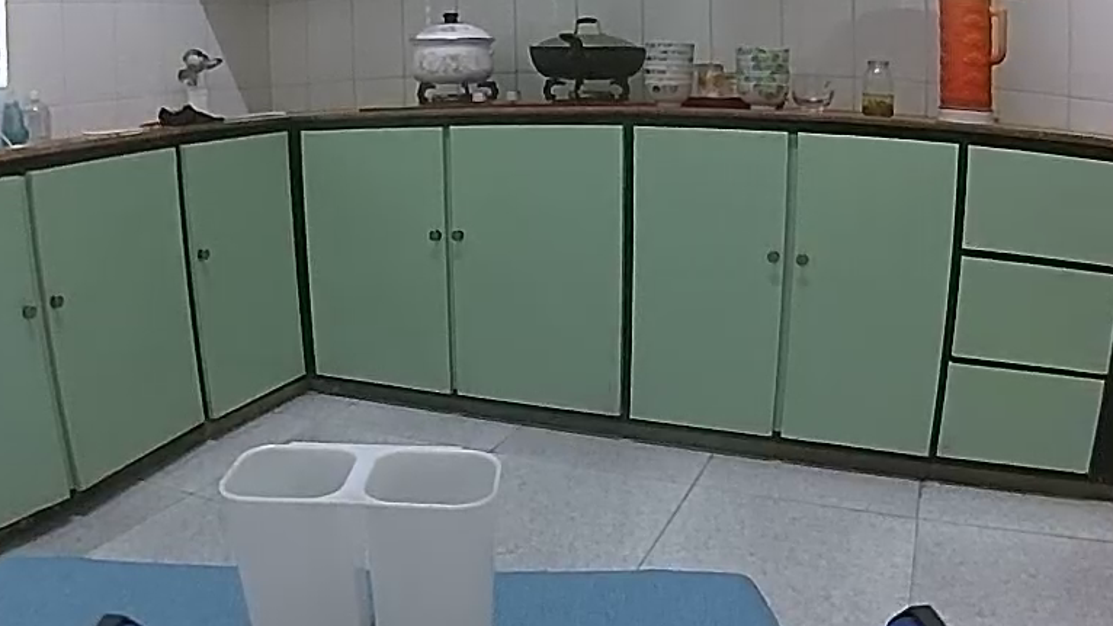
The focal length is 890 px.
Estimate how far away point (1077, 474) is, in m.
1.69
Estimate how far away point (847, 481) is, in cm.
189.0
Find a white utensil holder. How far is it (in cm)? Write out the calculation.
Location: (350, 536)
Edge pixels: (235, 556), (491, 568)
Size in the image = sqrt((491 - 235)^2 + (568 - 556)^2) = 256 px
Physical size: about 14.2 cm
Distance from the camera = focal length * physical size / size in the image = 890 * 14.2 / 256 = 49.4 cm
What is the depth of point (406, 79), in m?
2.73
